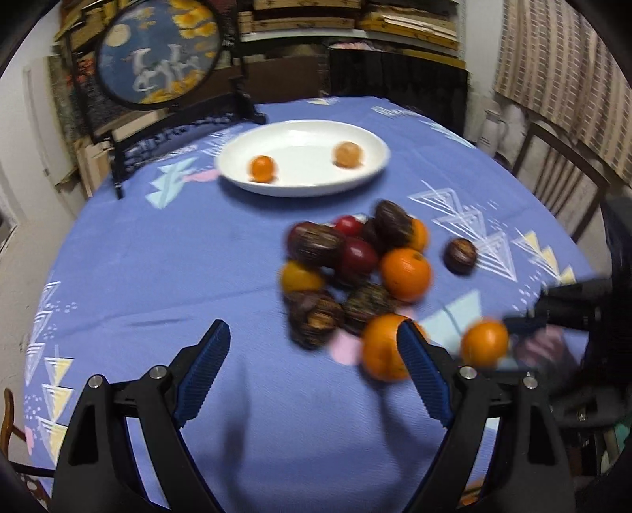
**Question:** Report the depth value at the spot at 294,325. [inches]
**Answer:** 6.4

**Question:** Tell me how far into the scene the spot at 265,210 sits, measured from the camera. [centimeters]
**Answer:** 28.5

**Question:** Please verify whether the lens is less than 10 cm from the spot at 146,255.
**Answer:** No.

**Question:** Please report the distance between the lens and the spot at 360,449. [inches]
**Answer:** 4.8

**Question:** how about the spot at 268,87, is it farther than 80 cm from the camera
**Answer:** Yes.

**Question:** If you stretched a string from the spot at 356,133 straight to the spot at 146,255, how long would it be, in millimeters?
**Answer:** 380

